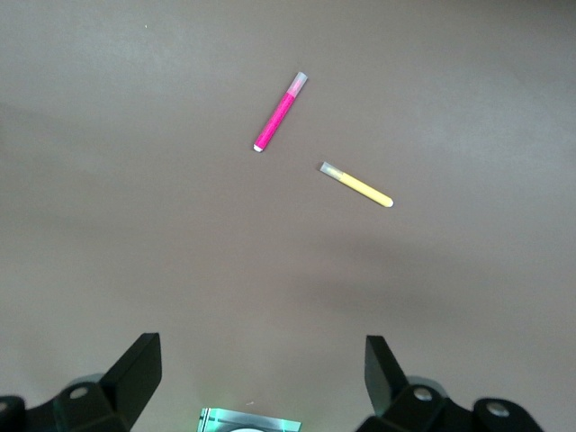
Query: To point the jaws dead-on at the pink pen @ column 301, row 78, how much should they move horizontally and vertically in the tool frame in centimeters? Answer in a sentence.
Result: Aiming the tool tip at the pink pen @ column 301, row 78 without moving forward requires 3.1 centimetres right and 22.4 centimetres up.
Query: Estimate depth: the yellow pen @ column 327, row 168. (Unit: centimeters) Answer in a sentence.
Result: The depth of the yellow pen @ column 327, row 168 is 55.5 centimetres.
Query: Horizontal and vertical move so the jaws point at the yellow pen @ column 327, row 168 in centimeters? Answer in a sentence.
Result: In the wrist camera view, aligning the jaws with the yellow pen @ column 327, row 168 takes a move of 7.3 centimetres right and 9.1 centimetres up.
